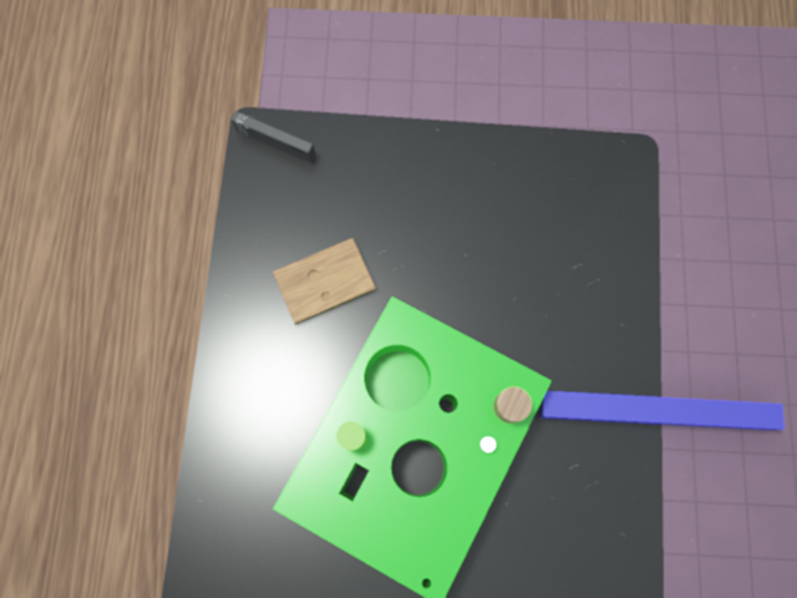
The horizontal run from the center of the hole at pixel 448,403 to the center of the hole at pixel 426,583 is 13.5cm.
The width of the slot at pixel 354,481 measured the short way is 1.3cm.
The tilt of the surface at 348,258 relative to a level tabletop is 0 degrees.
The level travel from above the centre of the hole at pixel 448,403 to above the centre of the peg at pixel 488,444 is 4.4cm.
